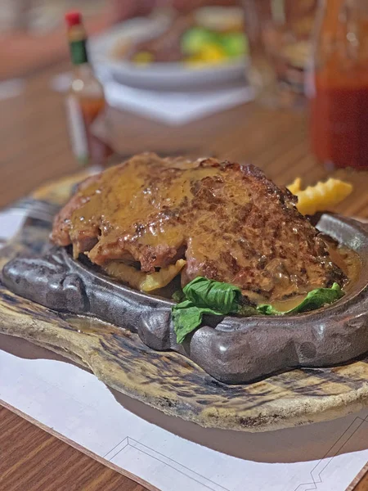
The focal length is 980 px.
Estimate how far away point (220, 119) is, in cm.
107.0
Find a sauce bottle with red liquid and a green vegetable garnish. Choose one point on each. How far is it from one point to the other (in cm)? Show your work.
Sauce bottle with red liquid: at (83, 98), depth ≈ 95.3 cm
Green vegetable garnish: at (232, 303), depth ≈ 60.2 cm
Difference in the image plane ≈ 21.9 cm
Depth difference = 95.3 − 60.2 = 35.1 cm
Straight-line distance = √(difference in the image plane² + depth difference²) = √(21.9² + 35.1²) = 41.4 cm
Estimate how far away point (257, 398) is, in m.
0.584
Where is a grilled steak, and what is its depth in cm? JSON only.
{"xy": [199, 225], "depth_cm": 63.1}
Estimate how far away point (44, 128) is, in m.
1.107
